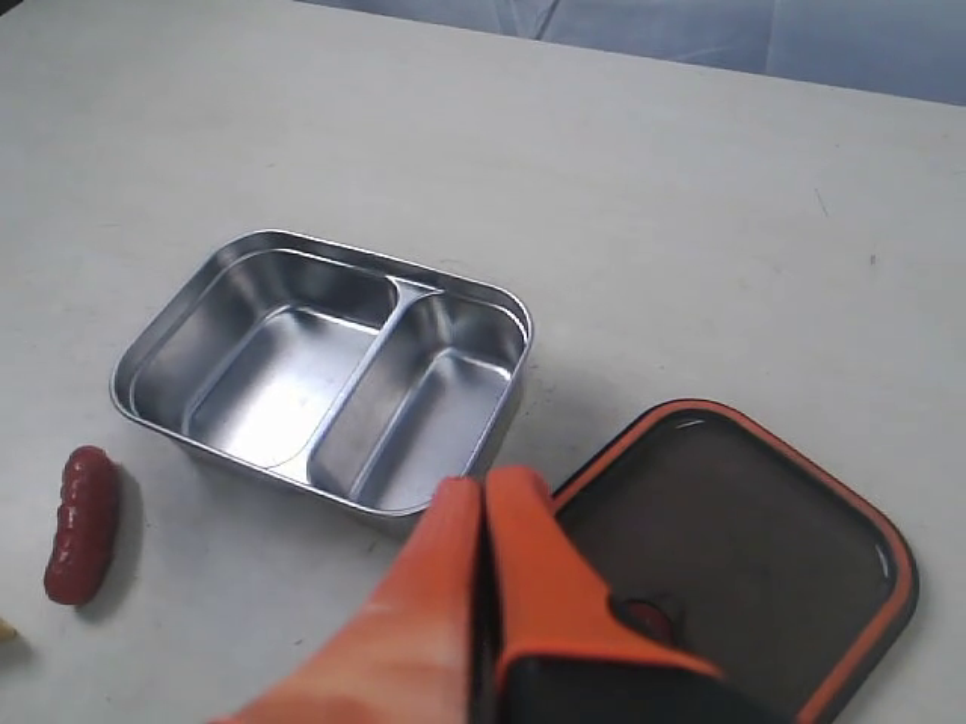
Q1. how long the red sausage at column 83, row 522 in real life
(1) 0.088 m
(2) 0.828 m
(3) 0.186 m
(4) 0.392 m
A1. 1

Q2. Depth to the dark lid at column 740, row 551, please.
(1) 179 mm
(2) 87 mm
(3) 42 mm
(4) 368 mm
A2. 4

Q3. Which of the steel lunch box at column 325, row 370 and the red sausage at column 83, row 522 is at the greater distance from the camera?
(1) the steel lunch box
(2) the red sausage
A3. 1

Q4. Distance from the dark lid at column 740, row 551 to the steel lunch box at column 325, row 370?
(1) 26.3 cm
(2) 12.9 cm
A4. 1

